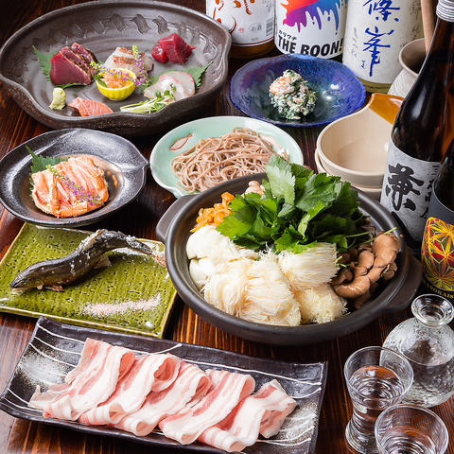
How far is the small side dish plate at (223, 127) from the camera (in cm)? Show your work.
Endpoints: (151, 172), (289, 134)
True span ≈ 17.8 cm
Span in pixels = sqrt((289 - 151)^2 + (172 - 134)^2) = 143 px
Focal length ≈ 880 px
Distance from the camera = focal length * true span / span in pixels = 880 * 17.8 / 143 = 109.5 cm
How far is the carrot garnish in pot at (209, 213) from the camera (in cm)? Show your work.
Endpoints: (190, 231), (234, 196)
True span ≈ 5.9 cm
Span in pixels = sqrt((234 - 190)^2 + (231 - 196)^2) = 56 px
Distance from the camera = focal length * true span / span in pixels = 880 * 5.9 / 56 = 92.7 cm
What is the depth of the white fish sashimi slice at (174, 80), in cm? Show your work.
Endpoints: (145, 88), (195, 92)
True span ≈ 6.6 cm
Span in pixels = sqrt((195 - 145)^2 + (92 - 88)^2) = 50 px
Distance from the camera = focal length * true span / span in pixels = 880 * 6.6 / 50 = 116.2 cm
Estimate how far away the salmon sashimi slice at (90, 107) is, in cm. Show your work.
Endpoints: (69, 103), (111, 112)
True span ≈ 5.6 cm
Span in pixels = sqrt((111 - 69)^2 + (112 - 103)^2) = 43 px
Distance from the camera = focal length * true span / span in pixels = 880 * 5.6 / 43 = 114.6 cm
